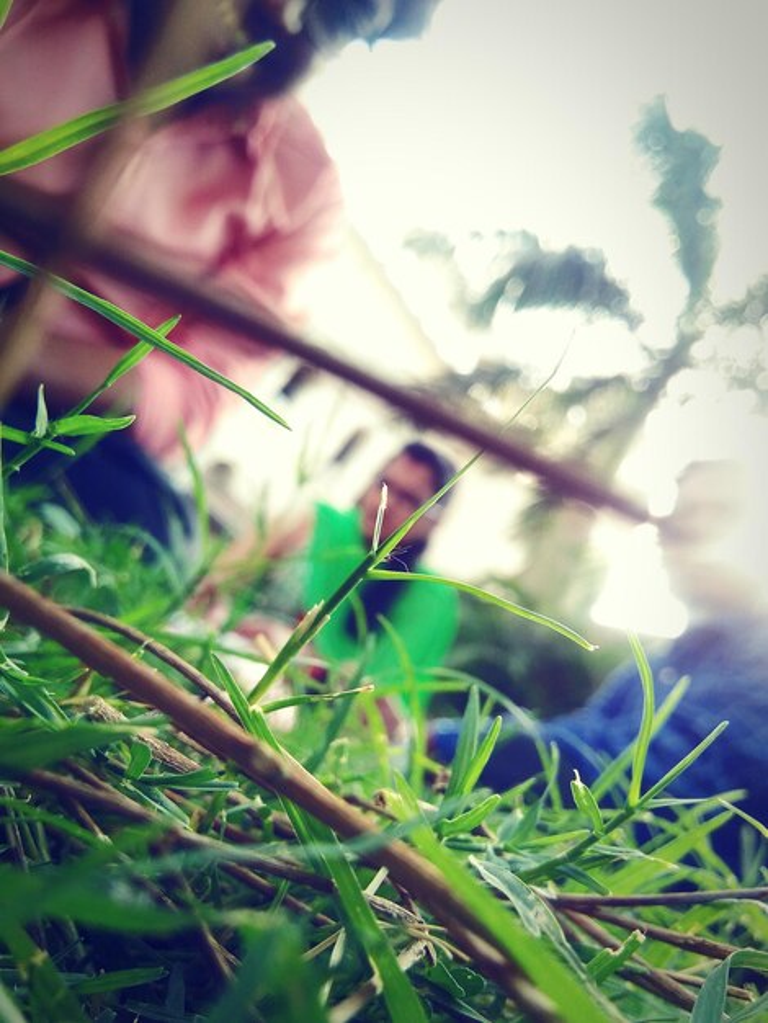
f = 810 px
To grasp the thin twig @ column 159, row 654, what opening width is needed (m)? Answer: 0.003
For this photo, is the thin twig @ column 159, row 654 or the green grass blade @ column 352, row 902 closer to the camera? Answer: green grass blade
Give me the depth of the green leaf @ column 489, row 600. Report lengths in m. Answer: 0.163
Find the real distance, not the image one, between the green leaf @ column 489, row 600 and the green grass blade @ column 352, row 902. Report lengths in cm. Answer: 6.3
